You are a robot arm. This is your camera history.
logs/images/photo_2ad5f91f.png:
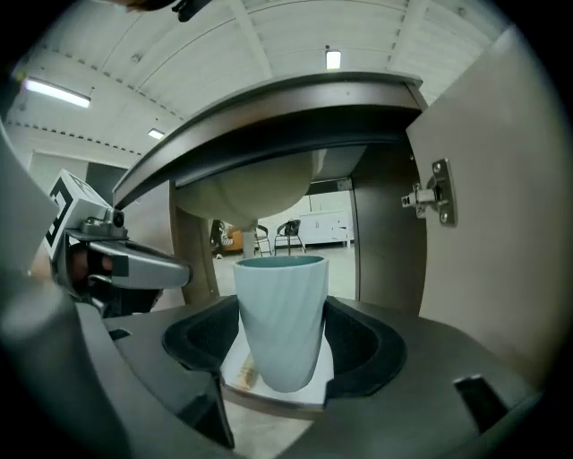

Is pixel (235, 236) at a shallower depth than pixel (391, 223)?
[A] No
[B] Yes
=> [A] No
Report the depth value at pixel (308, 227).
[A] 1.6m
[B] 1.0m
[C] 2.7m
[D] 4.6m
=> [C] 2.7m
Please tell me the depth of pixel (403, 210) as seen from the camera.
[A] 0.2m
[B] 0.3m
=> [A] 0.2m
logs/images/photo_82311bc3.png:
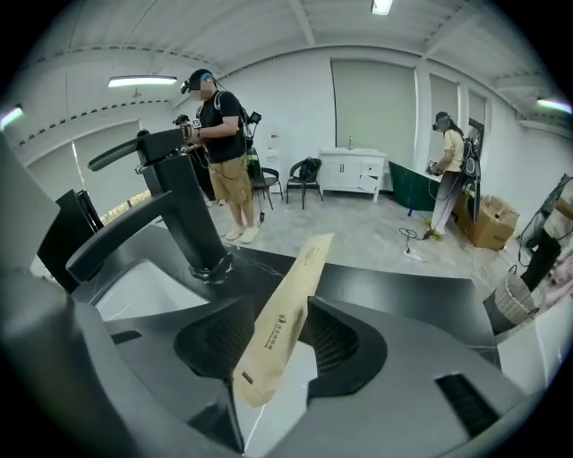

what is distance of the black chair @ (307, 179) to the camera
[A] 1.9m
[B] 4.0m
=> [A] 1.9m
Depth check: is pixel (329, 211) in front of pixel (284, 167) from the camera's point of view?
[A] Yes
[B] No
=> [A] Yes
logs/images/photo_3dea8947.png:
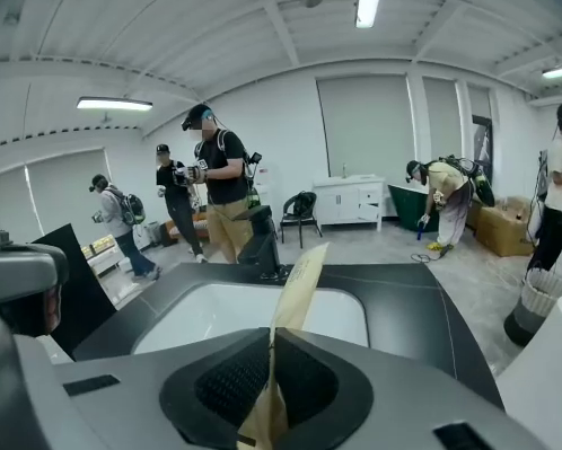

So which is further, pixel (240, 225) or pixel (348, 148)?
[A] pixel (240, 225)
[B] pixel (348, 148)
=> [B] pixel (348, 148)
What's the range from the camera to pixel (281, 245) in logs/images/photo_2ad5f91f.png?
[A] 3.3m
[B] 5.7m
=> [A] 3.3m
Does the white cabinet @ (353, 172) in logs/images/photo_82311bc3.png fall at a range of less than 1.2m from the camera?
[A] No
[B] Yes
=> [A] No
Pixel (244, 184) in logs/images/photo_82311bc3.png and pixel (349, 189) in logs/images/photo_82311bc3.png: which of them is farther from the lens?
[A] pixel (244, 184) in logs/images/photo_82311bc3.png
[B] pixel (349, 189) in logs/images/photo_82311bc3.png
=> [B] pixel (349, 189) in logs/images/photo_82311bc3.png
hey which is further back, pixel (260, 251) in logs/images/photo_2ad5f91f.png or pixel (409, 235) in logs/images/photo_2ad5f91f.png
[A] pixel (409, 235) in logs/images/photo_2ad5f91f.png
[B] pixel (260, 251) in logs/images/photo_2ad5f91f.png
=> [B] pixel (260, 251) in logs/images/photo_2ad5f91f.png
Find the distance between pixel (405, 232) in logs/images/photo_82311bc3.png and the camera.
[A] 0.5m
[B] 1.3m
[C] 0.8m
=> [B] 1.3m
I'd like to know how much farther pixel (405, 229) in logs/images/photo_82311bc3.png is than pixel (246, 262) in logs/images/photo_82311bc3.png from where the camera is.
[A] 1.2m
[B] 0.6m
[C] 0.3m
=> [A] 1.2m
